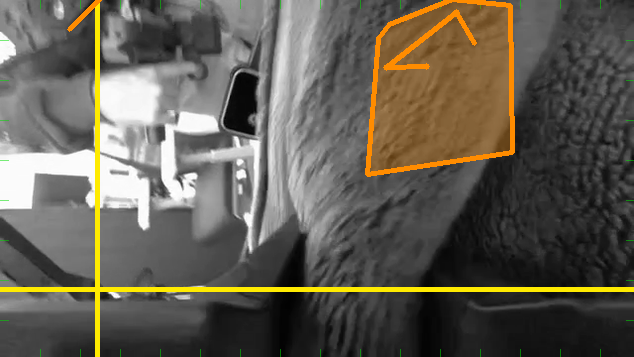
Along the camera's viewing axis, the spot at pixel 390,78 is 8.1 centimetres out.
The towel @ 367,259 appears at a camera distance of 7.6 centimetres.
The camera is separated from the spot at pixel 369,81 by 8.2 centimetres.
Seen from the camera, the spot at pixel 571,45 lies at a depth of 8.4 centimetres.
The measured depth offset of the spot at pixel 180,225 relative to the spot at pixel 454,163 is 181.8 centimetres.
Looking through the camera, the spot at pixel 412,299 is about 7.5 centimetres away.
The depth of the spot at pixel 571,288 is 8.0 centimetres.
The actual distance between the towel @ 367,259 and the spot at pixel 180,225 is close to 201.5 centimetres.
